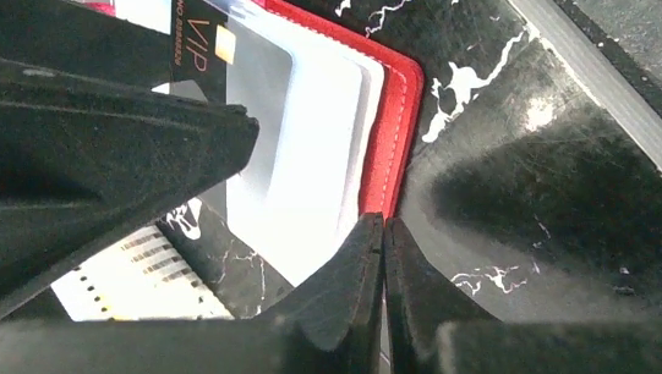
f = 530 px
Input: Is the distance from the camera to the spot at pixel 60,174 smaller than the distance from the camera to the spot at pixel 307,295?
Options: Yes | No
Output: No
Input: Would you say the spot at pixel 321,193 or the spot at pixel 426,22 is farther from the camera?
Options: the spot at pixel 321,193 | the spot at pixel 426,22
Output: the spot at pixel 321,193
Input: Looking at this photo, what's the depth of the spot at pixel 356,273?
Options: 99 mm | 47 mm
Output: 99 mm
Input: What's the extra depth of the spot at pixel 601,276 beyond the spot at pixel 346,278?
Options: 22 mm | 47 mm | 69 mm | 32 mm
Output: 22 mm
Input: Compute the norm of the vector from the spot at pixel 601,276 to the spot at pixel 426,22.
Options: 151 mm | 75 mm
Output: 75 mm
